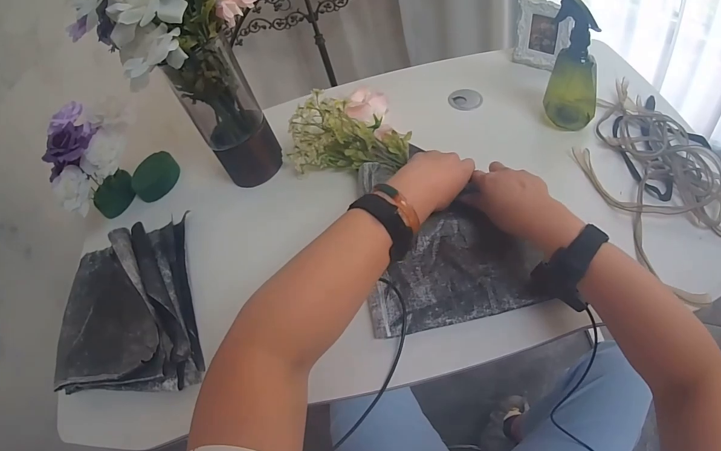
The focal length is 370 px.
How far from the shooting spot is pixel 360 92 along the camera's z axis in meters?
0.546

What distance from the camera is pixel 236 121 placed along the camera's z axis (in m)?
0.500

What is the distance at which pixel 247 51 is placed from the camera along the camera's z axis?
1.100 m

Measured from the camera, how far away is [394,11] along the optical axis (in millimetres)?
1413

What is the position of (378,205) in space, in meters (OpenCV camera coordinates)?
(0.016, -0.018, 0.329)

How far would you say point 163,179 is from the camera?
609 mm

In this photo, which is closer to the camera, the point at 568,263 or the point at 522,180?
the point at 568,263

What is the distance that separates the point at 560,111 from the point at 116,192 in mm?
790

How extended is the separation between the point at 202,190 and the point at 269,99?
0.810 metres

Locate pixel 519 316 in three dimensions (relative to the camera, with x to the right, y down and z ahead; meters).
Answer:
(0.170, 0.098, 0.366)

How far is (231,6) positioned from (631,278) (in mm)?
499

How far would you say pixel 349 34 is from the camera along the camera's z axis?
4.172 ft

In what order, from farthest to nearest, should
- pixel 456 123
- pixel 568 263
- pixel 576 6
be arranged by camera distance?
pixel 456 123 → pixel 576 6 → pixel 568 263

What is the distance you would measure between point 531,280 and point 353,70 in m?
1.192

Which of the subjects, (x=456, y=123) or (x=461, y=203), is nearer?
(x=461, y=203)

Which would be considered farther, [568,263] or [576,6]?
[576,6]

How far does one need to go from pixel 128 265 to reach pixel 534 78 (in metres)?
0.726

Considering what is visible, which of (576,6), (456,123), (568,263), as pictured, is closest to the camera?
(568,263)

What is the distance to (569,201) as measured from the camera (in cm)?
44.3

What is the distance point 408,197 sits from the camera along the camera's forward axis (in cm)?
34.2

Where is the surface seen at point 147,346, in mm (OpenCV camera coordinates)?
(-283, 158, 413)

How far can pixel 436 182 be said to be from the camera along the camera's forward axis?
0.370 meters

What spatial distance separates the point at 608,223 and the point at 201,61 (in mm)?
552
